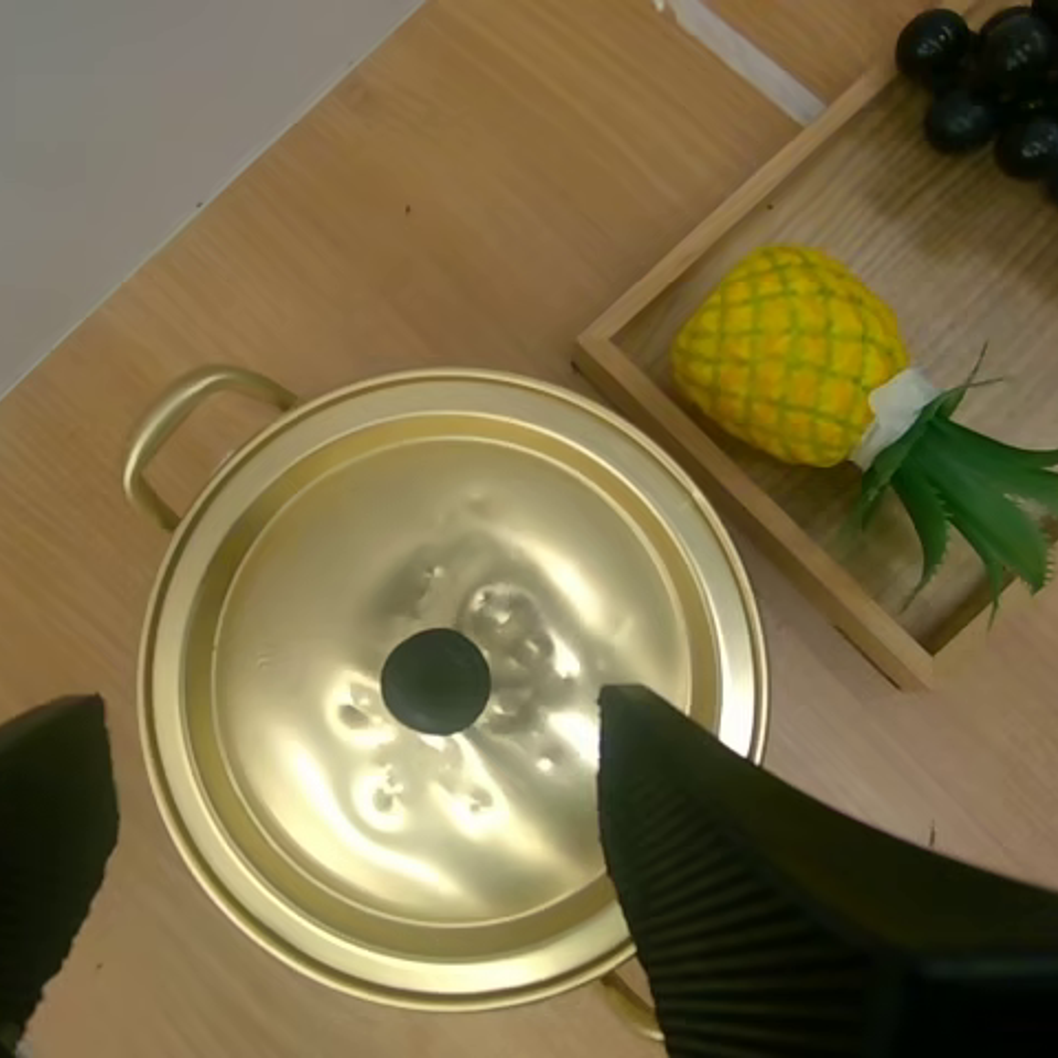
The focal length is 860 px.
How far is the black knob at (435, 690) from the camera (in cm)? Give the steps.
Physical size ≈ 2.5 cm
Edges: (435, 629), (435, 735)
Size in the image = 735 - 629 = 106 px
Depth = focal length * physical size / size in the image = 860 * 2.5 / 106 = 20.3 cm
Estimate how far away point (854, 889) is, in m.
0.06
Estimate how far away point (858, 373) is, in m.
0.24
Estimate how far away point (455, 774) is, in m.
0.23
